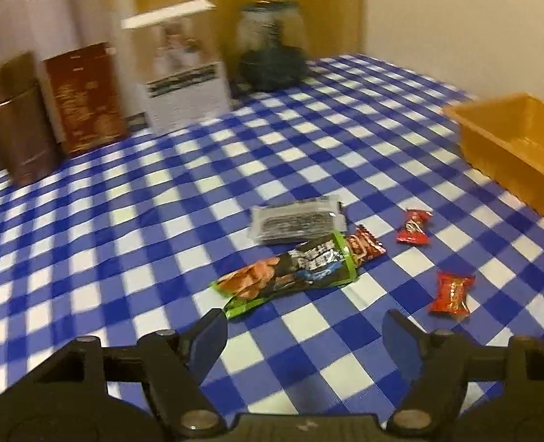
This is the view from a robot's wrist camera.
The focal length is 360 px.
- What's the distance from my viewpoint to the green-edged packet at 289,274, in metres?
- 0.275 m
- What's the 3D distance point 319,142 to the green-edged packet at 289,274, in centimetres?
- 25.0 cm
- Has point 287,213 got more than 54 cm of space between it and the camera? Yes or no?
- no
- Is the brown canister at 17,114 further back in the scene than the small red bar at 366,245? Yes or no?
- yes
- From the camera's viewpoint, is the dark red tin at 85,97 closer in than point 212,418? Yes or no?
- no
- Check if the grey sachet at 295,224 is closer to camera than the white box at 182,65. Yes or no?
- yes
